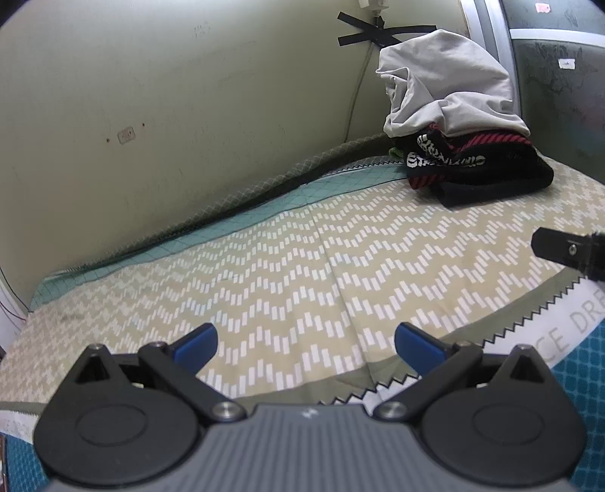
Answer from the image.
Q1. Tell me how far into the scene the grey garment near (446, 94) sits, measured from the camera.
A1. About 35.5 cm.

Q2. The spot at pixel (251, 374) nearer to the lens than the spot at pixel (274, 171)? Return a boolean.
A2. True

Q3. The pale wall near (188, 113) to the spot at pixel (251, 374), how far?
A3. It's about 46.7 cm.

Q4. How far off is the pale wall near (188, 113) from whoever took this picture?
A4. Close to 44.0 cm.

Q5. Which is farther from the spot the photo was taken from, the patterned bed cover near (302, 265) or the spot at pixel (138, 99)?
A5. That would be the spot at pixel (138, 99).

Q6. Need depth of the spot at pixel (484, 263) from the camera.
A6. The spot at pixel (484, 263) sits about 22.7 cm away.

